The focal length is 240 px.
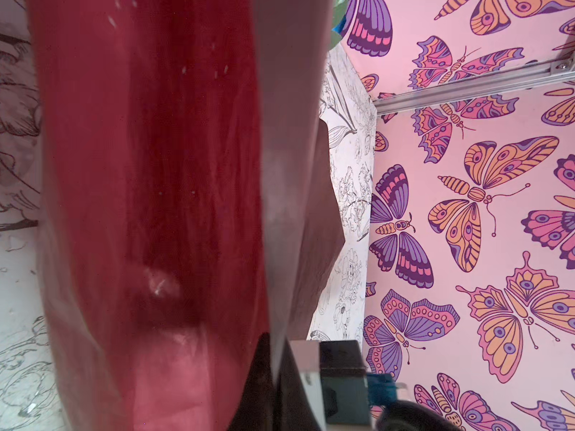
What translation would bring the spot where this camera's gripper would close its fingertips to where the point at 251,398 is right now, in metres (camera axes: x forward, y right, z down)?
(-0.028, -0.003, -0.002)

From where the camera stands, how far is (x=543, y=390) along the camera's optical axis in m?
0.544

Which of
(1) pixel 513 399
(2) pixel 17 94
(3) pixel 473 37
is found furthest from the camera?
(1) pixel 513 399

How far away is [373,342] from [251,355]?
70.7 centimetres

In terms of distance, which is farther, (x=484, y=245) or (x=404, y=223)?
(x=404, y=223)

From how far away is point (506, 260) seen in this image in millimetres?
592

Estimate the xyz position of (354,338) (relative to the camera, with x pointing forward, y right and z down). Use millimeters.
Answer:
(616, 161, 284)

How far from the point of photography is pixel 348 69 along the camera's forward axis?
20.72 inches

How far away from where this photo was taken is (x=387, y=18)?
1.557 ft

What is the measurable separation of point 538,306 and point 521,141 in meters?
0.345

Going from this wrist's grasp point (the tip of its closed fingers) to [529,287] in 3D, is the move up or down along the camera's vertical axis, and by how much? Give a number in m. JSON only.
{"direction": "down", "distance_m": 0.097}

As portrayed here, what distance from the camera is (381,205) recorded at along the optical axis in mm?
751

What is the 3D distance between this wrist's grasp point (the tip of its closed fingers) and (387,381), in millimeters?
89

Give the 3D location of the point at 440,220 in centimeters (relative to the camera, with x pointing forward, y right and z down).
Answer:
(66.7, 40.0, 1.2)

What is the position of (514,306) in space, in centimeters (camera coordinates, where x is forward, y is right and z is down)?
(57.7, 50.2, 19.0)

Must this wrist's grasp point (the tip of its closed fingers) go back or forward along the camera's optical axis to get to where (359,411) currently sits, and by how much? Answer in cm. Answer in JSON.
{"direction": "forward", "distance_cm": 3.7}

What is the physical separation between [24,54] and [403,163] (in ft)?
2.545

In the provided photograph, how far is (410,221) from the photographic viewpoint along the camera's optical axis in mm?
705

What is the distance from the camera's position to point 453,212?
0.654m

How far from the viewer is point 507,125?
61.3cm

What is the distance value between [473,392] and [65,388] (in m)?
0.781

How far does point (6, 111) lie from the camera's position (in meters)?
0.119

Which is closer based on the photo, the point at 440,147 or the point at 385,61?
the point at 385,61

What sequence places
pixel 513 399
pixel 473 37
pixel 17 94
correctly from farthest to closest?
pixel 513 399, pixel 473 37, pixel 17 94

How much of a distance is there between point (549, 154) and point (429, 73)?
0.309 metres

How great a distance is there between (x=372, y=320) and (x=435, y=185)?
0.396 metres

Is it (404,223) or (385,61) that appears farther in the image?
(404,223)
